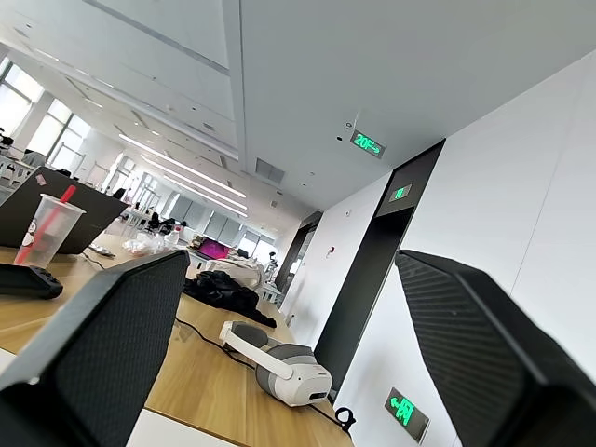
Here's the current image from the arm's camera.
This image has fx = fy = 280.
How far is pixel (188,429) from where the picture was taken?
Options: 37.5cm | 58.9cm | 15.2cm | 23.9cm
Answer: 37.5cm
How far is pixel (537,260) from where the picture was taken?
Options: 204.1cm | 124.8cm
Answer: 124.8cm
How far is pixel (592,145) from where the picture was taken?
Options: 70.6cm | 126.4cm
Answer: 126.4cm
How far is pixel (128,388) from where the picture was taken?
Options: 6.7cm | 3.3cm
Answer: 6.7cm
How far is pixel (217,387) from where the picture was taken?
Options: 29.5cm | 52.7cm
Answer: 52.7cm
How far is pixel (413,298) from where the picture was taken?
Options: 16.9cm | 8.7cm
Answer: 8.7cm
